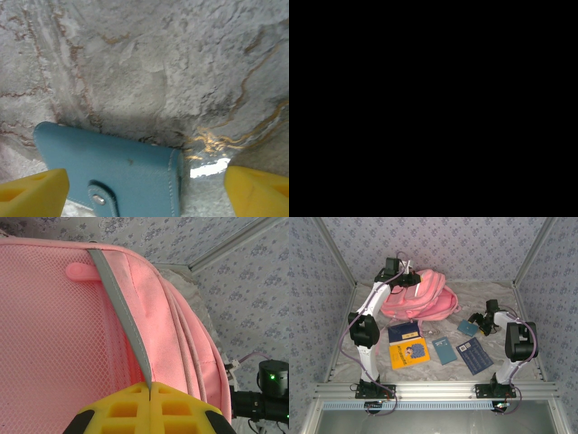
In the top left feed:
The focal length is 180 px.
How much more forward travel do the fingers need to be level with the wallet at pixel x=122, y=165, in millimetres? 5 mm.
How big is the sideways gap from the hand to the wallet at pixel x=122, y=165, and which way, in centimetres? Left: 1.4 cm.
